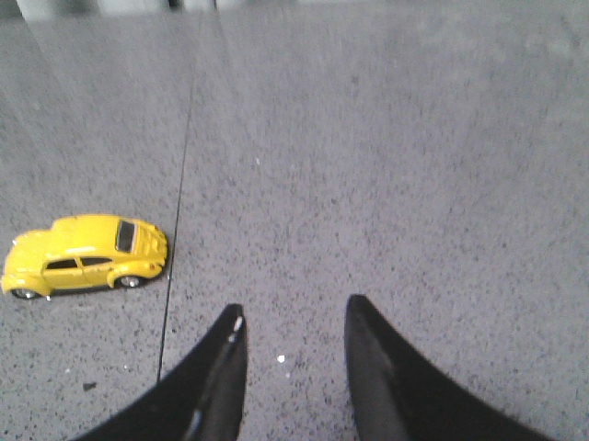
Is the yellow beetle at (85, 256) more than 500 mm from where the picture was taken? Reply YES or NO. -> NO.
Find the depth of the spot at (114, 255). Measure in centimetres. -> Maybe 29.3 cm.
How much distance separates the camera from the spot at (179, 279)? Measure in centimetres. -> The spot at (179, 279) sits about 31.6 cm away.
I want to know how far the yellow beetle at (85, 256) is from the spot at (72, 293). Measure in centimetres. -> Looks like 3.9 cm.
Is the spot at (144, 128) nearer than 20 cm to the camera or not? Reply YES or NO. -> NO.
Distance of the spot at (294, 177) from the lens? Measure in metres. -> That's 0.377 m.
